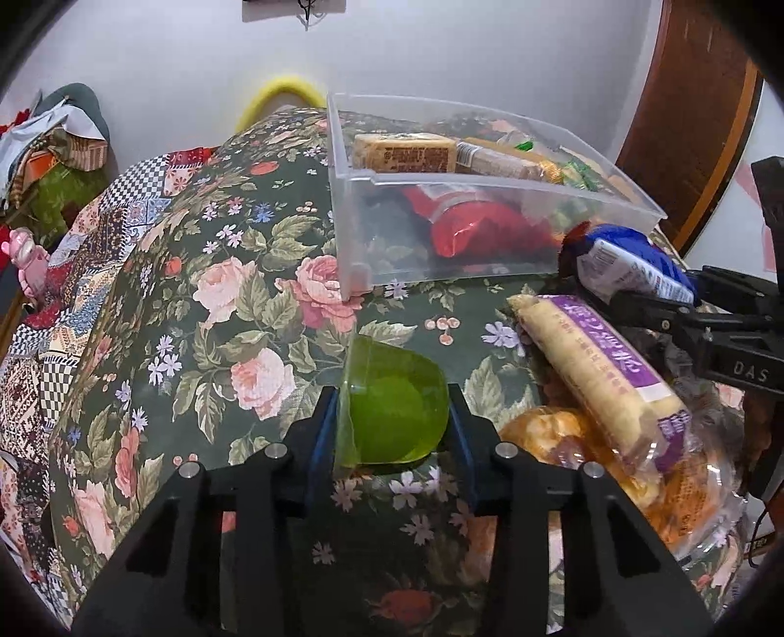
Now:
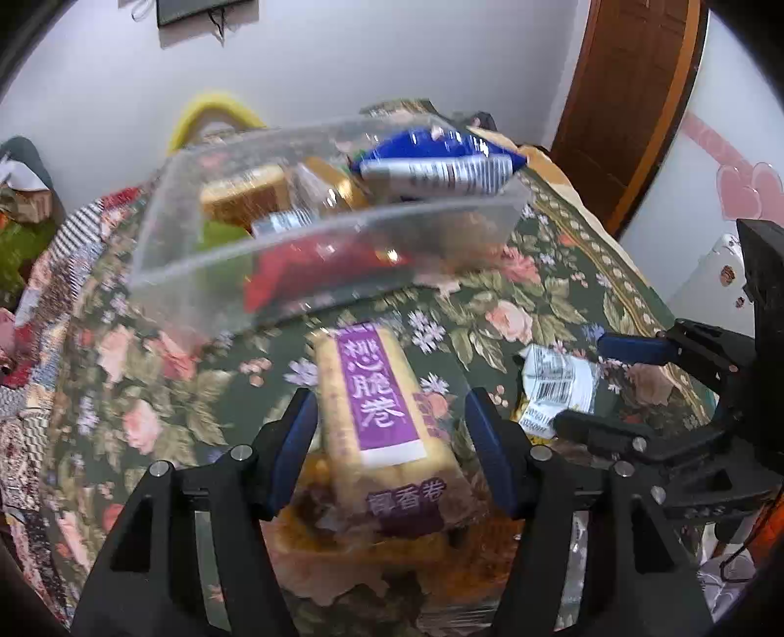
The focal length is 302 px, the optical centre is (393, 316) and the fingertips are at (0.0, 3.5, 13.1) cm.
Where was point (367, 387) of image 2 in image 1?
[605, 341]
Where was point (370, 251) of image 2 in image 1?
[550, 230]
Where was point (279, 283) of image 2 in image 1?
[475, 236]
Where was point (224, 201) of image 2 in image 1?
[397, 147]
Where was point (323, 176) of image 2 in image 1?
[504, 152]
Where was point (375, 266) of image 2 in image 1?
[551, 245]
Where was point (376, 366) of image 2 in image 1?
[600, 327]
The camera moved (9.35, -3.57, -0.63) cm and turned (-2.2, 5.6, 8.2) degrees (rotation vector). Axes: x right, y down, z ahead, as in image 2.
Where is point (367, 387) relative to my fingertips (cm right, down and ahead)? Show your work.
Same point in image 1: (605, 341)
Lens distortion: too large to triangulate
Depth: about 12.3 cm
Right of the camera = (x - centre x) * depth / focal length = (367 - 393) * 12.3 / 302 = -1.1 cm
Down from the camera = (y - centre y) * depth / focal length = (387 - 316) * 12.3 / 302 = 2.9 cm
Offset = (right, down, depth) - fingertips = (-1.1, 2.9, 12.3) - (0.0, 3.5, 13.1) = (-1.1, -0.6, -0.8) cm
Between the fingers? yes
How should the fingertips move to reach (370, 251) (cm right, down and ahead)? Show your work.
Same point in image 1: (550, 230)
Lens distortion: too large to triangulate
Depth: about 16.8 cm
Right of the camera = (x - centre x) * depth / focal length = (370 - 393) * 16.8 / 302 = -1.3 cm
Down from the camera = (y - centre y) * depth / focal length = (251 - 316) * 16.8 / 302 = -3.6 cm
Offset = (right, down, depth) - fingertips = (-1.3, -3.6, 16.8) - (0.0, 3.5, 13.1) = (-1.3, -7.1, 3.7) cm
Between the fingers? no
